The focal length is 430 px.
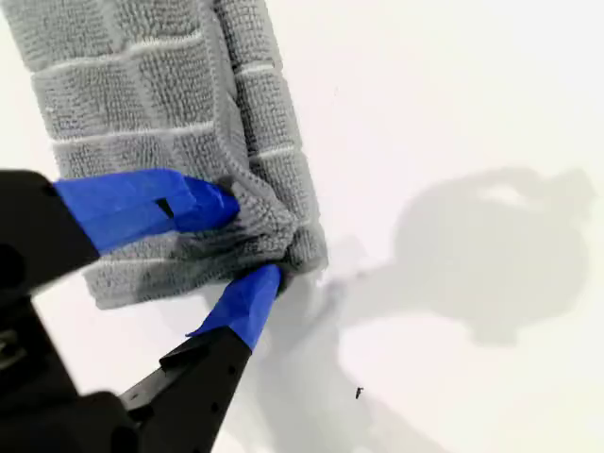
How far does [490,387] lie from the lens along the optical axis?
0.17m

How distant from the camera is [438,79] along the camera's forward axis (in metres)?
0.13

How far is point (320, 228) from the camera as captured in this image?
0.529ft

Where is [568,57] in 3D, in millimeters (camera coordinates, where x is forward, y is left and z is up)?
(119, -73, 47)

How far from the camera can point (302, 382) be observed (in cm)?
19.9

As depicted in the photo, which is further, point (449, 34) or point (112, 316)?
point (112, 316)

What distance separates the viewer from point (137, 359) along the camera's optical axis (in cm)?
21.4

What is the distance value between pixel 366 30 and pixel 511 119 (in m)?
0.05

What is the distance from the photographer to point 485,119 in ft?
0.44

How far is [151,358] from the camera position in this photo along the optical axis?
0.21 metres

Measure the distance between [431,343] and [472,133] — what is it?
0.09 meters

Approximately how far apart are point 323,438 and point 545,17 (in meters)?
0.20

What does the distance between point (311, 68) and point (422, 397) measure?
144mm

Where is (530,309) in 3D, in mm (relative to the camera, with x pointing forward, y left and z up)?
(155, -82, -30)

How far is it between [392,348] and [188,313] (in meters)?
0.09

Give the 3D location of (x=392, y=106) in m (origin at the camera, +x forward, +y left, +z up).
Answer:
(0.140, -0.028, 0.039)

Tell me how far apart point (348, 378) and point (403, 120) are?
0.379 ft

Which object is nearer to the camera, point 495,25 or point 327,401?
point 495,25

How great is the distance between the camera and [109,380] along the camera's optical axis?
8.82 inches

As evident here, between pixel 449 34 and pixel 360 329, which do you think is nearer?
pixel 449 34

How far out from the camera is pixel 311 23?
0.14 m
